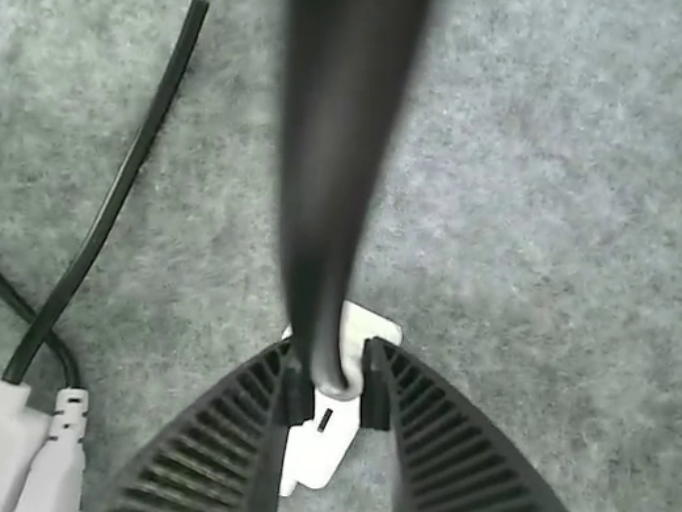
Give the depth of the white connector near (319,449) relative to the camera. In cm, please. Return JSON.
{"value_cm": 18.2}
What's the distance to point (537,33) from the camera position, in cm? Return JSON.
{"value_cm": 19.0}
Say which is more distant from the camera: point (223,100) or point (573,469). Return JSON.
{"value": "point (223,100)"}
Depth reading at point (130,331), in cm? Return JSON.
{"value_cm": 19.8}
